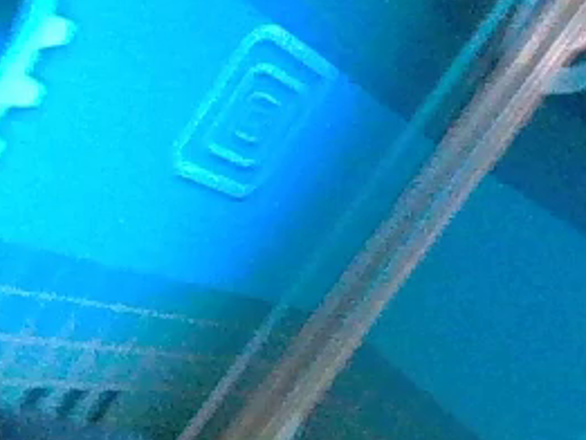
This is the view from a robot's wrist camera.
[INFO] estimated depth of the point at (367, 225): 81.8 centimeters
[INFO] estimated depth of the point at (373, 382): 84.2 centimeters
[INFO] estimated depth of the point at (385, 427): 83.1 centimeters
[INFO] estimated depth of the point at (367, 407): 84.2 centimeters
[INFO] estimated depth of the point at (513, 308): 79.6 centimeters
